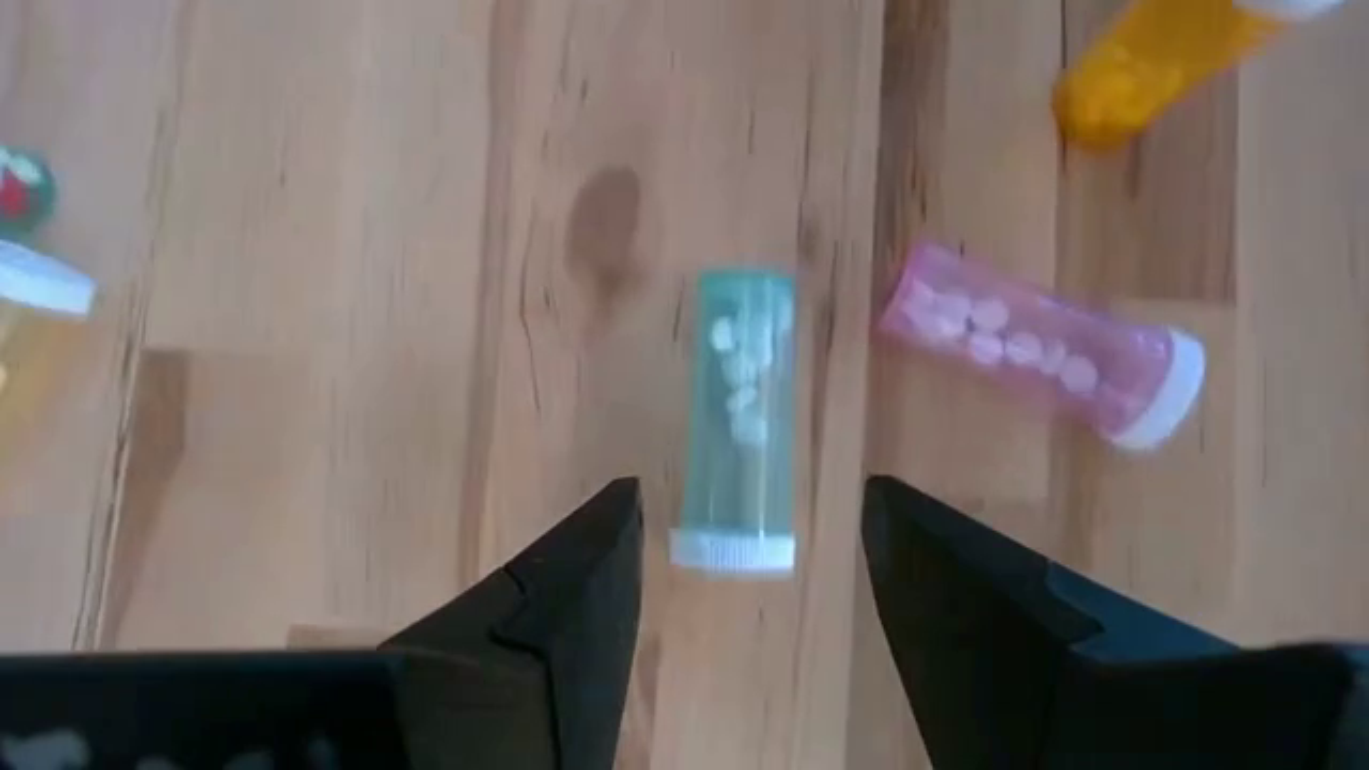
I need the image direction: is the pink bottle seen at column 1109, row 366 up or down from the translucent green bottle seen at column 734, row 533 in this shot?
up

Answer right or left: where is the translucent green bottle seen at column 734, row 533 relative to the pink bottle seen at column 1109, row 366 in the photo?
left

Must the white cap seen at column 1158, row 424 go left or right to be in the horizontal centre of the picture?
left

